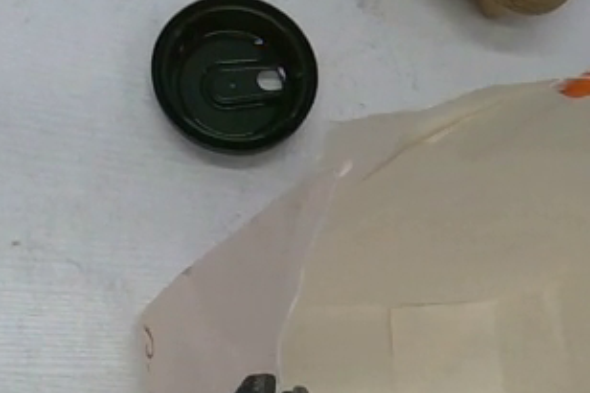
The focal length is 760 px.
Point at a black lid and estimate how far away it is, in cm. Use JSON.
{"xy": [236, 77], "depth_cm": 42.3}
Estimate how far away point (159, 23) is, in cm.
42.3
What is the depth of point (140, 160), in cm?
40.7
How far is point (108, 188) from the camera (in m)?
0.400
